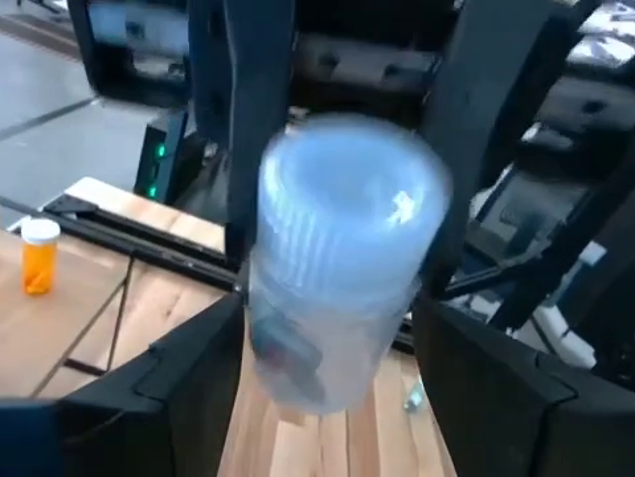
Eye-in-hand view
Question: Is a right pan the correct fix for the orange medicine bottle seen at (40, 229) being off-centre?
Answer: no

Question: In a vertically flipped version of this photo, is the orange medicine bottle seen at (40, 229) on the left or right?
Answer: left

